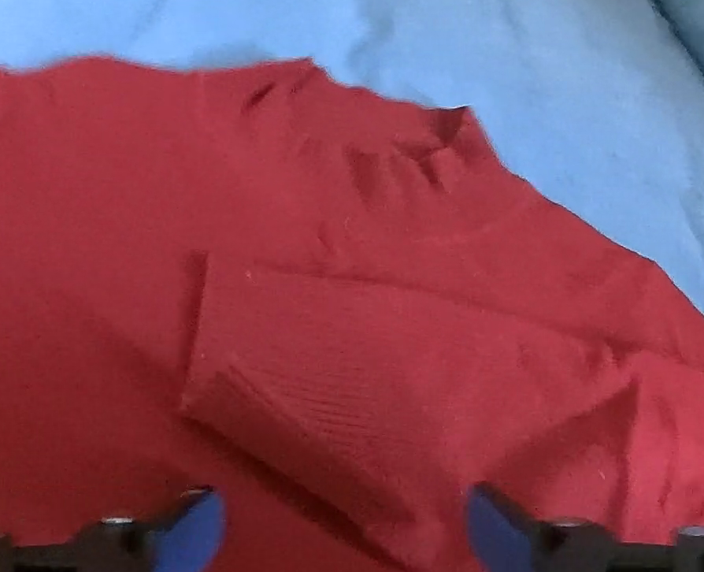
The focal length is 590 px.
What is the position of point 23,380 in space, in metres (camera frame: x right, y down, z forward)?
(-0.092, 0.024, 0.142)

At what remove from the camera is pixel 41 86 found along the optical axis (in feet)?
0.65

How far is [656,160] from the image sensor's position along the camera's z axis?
1.325 ft

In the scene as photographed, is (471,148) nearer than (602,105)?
Yes

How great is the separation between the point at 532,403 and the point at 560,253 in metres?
0.09

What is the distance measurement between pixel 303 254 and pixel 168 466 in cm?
8.8

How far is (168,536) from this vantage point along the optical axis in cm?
10.0

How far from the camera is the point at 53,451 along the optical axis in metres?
0.14

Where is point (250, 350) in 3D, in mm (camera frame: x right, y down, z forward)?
(-31, 19, 172)

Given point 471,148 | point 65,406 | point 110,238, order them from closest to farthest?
point 65,406, point 110,238, point 471,148

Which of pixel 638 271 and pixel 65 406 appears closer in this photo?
pixel 65 406

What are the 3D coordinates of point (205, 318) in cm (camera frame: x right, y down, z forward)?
(-4.4, 0.9, 17.2)

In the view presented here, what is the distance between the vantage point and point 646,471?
0.21m

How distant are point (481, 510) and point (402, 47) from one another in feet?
0.91

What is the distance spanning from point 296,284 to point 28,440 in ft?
0.32

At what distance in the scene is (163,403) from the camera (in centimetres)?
15.7

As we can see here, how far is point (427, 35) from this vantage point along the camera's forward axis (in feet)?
1.14

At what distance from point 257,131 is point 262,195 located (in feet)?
0.11

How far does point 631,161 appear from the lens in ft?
1.24

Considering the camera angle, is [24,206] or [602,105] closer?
[24,206]

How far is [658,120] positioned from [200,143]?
0.42 meters

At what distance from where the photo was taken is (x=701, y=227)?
380 millimetres

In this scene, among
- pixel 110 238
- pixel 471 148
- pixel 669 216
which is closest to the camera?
pixel 110 238
